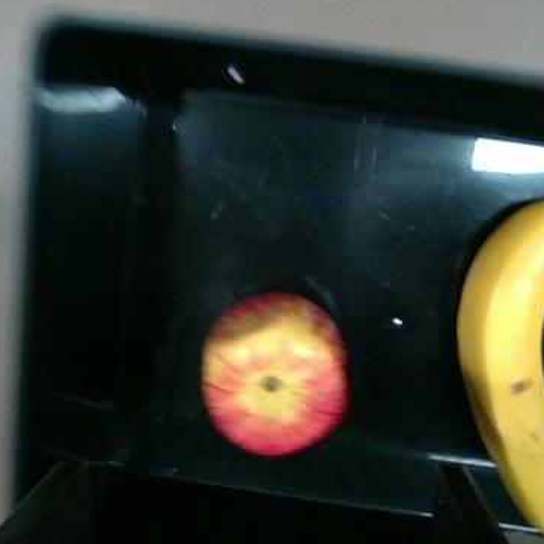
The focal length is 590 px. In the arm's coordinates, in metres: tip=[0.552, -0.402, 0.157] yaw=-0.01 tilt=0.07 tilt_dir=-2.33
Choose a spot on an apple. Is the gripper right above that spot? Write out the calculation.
Apple: pixel (275, 357)
Where the gripper would land: (285, 386)
Error right in the image ≈ -0.004 m
Error up in the image ≈ 0.013 m
Image right, in the arm's axes = (cos(yaw), sin(yaw)) = (cos(-0.01), sin(-0.01)) = (1.000, -0.010)
Image up, in the arm's axes = (-sin(yaw), cos(yaw)) = (0.010, 1.000)
Move = error right × image right + error up × image up = -0.004 × (1.000, -0.010) + 0.013 × (0.010, 1.000) = (-0.004, 0.013) m
Target = tip + move = (0.552, -0.402) + (-0.004, 0.013) = (0.548, -0.389) m
Length of the move = √((-0.004)² + 0.013²) = 0.014 m
Lined up (within 0.02 m)? 0.014 < 0.02, so yes
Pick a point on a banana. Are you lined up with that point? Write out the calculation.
Banana: pixel (520, 267)
Where the gripper would land: (285, 386)
Error right in the image ≈ 0.110 m
Error up in the image ≈ 0.047 m
Image right, in the arm's axes = (cos(yaw), sin(yaw)) = (cos(-0.01), sin(-0.01)) = (1.000, -0.010)
Image up, in the arm's axes = (-sin(yaw), cos(yaw)) = (0.010, 1.000)
Move = error right × image right + error up × image up = 0.110 × (1.000, -0.010) + 0.047 × (0.010, 1.000) = (0.110, 0.046) m
Target = tip + move = (0.552, -0.402) + (0.110, 0.046) = (0.662, -0.356) m
Length of the move = √(0.110² + 0.046²) = 0.119 m
Lined up (within 0.02 m)? 0.119 ≥ 0.02, so no
